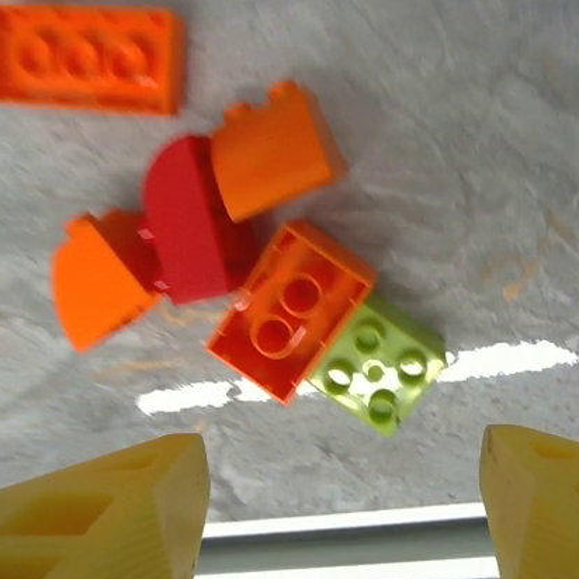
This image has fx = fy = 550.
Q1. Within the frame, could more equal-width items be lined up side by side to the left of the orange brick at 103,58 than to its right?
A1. No.

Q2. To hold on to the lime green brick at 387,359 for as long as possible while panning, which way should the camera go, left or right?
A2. Right.

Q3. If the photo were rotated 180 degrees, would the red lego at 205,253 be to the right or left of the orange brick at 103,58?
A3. Left.

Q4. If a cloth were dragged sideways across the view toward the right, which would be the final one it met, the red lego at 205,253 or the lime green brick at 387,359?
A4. The lime green brick.

